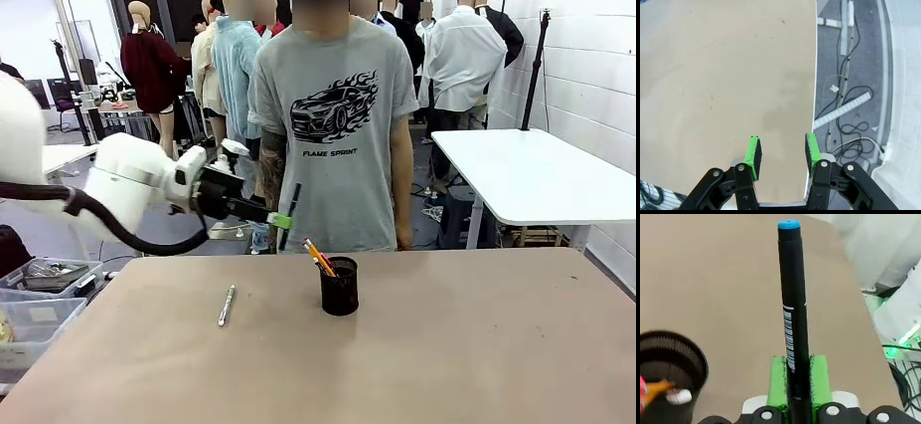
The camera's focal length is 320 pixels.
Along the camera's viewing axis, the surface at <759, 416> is 10.7 cm out.
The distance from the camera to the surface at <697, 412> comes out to 36.5 cm.
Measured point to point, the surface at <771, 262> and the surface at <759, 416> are 53.9 cm apart.
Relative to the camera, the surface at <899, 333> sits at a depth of 80.4 cm.
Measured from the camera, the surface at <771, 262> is 62.7 cm away.
